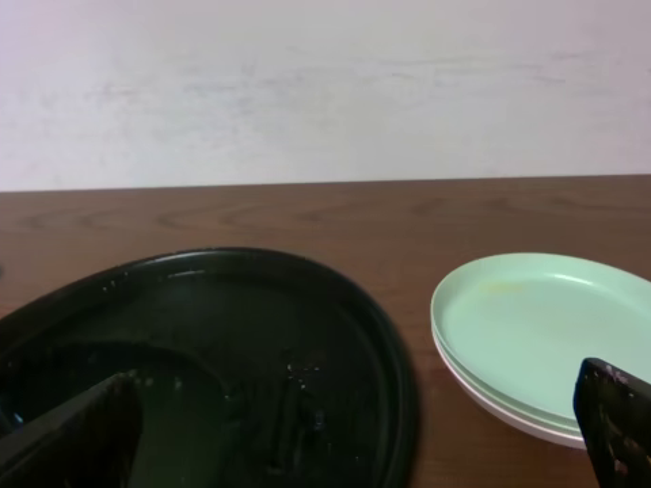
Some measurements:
depth of the spot at pixel x=616, y=229
I need it in centimetres. Just the number. -> 44.9
Camera-wise, the spot at pixel x=266, y=380 or the spot at pixel x=529, y=182, which is closer? -> spot at pixel x=266, y=380
For the spot at pixel x=282, y=130 and the spot at pixel x=540, y=456, whose distance to the camera is larger? -> spot at pixel x=282, y=130
